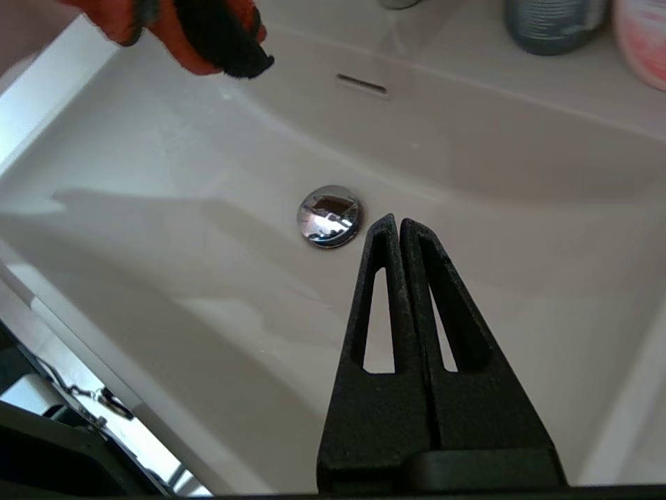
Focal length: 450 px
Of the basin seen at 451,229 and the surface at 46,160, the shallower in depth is the basin seen at 451,229.
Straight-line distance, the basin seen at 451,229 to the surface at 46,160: 458 mm.
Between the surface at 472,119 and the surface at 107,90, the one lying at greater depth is the surface at 107,90.
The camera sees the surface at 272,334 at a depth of 443 mm.
